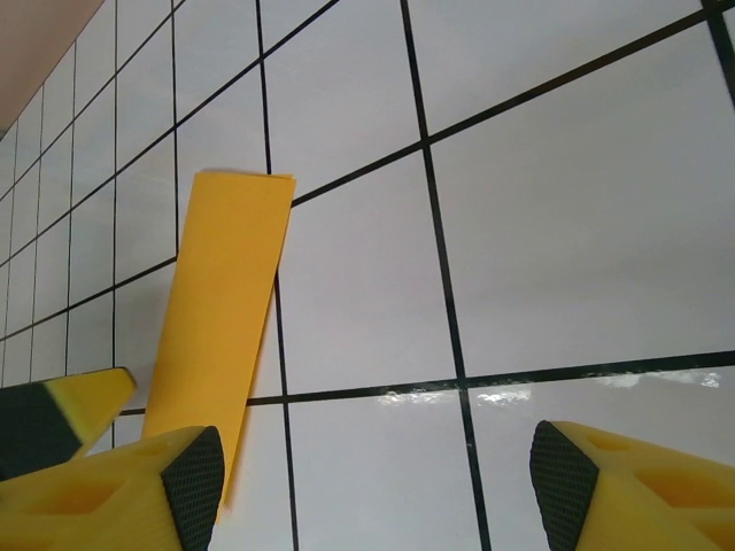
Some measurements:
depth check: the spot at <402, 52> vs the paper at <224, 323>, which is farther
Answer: the paper at <224, 323>
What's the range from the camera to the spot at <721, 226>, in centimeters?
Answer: 12.7 centimeters
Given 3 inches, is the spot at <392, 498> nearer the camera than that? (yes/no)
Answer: no
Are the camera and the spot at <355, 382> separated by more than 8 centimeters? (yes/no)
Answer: yes
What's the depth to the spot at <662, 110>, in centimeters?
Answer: 13.9 centimeters
